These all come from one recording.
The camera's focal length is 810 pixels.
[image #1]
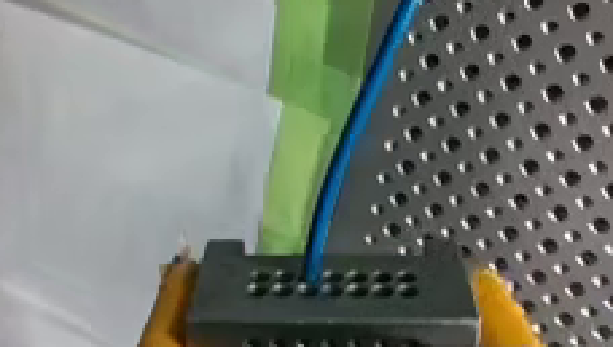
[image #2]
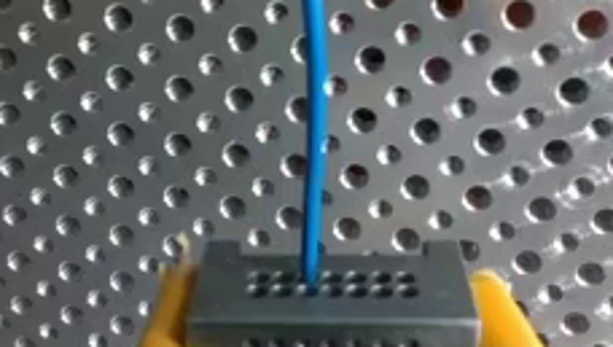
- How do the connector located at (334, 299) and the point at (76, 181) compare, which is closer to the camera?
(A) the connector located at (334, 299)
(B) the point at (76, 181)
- A
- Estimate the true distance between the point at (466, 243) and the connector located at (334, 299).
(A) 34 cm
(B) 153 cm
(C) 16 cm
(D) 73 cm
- C
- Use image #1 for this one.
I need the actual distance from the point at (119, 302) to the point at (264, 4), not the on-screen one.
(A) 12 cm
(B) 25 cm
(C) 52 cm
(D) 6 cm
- B
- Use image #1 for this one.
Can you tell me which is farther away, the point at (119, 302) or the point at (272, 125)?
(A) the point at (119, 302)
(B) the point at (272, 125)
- A
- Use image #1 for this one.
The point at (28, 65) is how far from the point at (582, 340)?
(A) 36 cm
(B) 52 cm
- A
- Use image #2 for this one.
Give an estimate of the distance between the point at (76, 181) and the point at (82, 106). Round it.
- 3 cm
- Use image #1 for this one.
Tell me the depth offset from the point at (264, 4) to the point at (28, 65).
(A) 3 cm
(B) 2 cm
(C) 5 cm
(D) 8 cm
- D
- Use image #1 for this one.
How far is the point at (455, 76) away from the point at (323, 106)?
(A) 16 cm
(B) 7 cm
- B
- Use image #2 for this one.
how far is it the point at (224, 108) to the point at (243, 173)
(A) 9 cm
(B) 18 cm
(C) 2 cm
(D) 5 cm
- C
